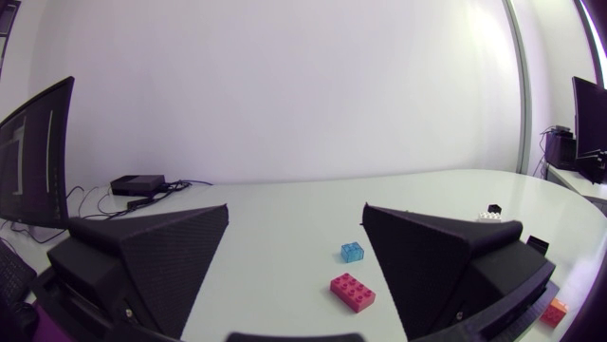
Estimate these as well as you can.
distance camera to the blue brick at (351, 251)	33.7 centimetres
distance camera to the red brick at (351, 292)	23.9 centimetres
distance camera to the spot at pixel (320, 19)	68.9 centimetres
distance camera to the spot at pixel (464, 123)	77.7 centimetres
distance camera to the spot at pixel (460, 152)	80.3 centimetres
